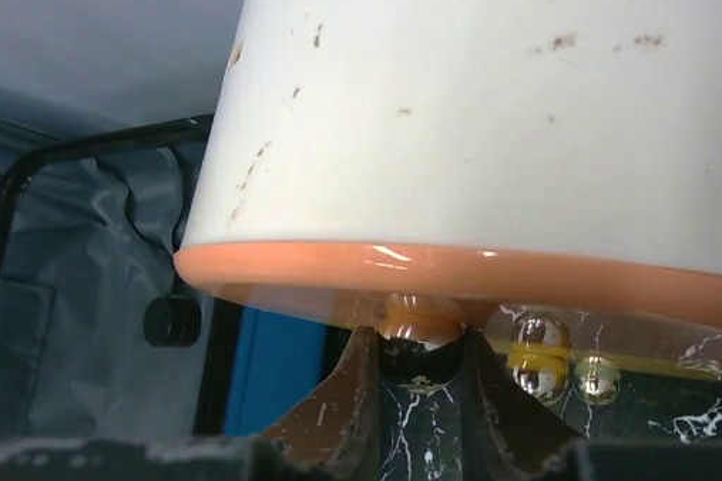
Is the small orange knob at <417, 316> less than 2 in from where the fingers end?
Yep
